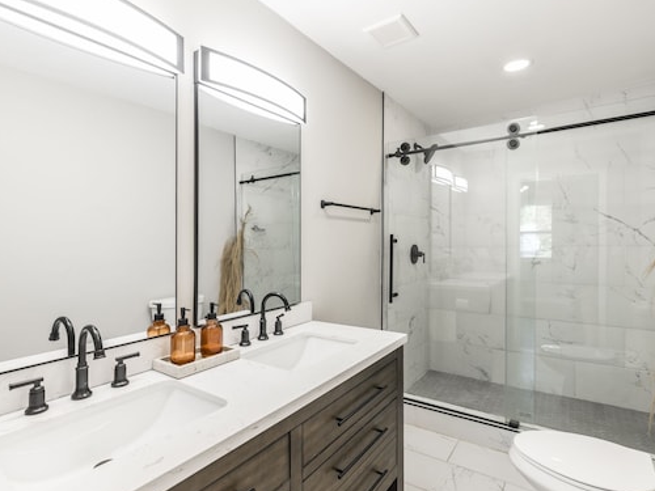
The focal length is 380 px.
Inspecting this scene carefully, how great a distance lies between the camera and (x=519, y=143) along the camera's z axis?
258cm

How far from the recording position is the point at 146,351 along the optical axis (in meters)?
1.25

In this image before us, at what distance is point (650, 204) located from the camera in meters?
2.29

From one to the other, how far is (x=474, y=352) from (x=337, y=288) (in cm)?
151

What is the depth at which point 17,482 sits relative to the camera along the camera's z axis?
0.78 m

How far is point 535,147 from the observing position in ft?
8.31

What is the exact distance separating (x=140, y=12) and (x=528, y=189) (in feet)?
7.92

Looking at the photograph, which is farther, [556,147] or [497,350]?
[497,350]

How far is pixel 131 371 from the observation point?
1.20 m

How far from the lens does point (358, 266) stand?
2.52m

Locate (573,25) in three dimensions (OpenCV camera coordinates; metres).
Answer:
(1.27, -1.14, 1.96)

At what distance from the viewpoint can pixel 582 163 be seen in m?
2.44

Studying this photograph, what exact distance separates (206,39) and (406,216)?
1960 mm

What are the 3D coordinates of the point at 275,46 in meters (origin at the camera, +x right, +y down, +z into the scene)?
(-0.26, -0.98, 1.84)

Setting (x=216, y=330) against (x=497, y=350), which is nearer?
(x=216, y=330)

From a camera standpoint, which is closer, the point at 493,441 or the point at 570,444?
the point at 570,444

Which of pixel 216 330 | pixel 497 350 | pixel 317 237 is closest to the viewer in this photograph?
pixel 216 330

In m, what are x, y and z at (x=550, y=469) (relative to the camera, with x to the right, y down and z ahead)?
(0.81, 0.81, 1.39)

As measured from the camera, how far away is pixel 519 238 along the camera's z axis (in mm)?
2582

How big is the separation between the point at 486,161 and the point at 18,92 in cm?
288

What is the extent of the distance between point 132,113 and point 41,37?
29 centimetres

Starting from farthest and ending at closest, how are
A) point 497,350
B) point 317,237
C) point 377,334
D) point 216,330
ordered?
point 497,350, point 317,237, point 377,334, point 216,330

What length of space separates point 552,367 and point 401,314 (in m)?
1.05
